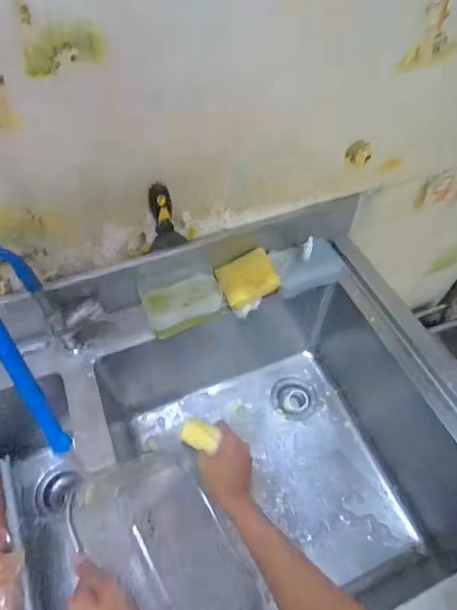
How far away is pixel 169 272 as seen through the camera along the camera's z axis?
0.720 meters

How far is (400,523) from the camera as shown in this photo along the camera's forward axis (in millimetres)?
819

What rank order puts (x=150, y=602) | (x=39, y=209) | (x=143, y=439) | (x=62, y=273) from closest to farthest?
1. (x=150, y=602)
2. (x=39, y=209)
3. (x=62, y=273)
4. (x=143, y=439)

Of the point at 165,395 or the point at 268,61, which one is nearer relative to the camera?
the point at 268,61

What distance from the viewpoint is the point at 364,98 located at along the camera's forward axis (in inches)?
25.03

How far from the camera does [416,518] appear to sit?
82.0cm

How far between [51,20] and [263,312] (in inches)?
30.98

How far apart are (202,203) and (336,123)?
25.5 centimetres

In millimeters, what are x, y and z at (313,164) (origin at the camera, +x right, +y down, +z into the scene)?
(147, -244, 697)

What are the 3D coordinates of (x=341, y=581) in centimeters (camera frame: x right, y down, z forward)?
(21.9, 53.4, 77.7)

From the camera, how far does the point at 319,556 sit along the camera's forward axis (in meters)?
0.795

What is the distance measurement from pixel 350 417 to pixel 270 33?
0.779 m

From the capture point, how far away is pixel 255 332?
1.081 m

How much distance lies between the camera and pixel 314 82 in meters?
0.608

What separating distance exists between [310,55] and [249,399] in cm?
70.5

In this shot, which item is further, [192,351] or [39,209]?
[192,351]

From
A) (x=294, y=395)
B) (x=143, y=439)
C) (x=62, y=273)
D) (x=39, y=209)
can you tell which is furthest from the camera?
(x=294, y=395)

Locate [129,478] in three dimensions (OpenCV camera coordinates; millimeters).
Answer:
(-135, 236, 547)

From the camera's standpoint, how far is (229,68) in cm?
59.9

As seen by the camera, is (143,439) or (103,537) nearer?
(103,537)

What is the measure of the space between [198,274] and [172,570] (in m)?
0.452

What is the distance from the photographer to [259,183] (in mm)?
692

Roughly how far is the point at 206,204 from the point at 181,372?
47.2 cm
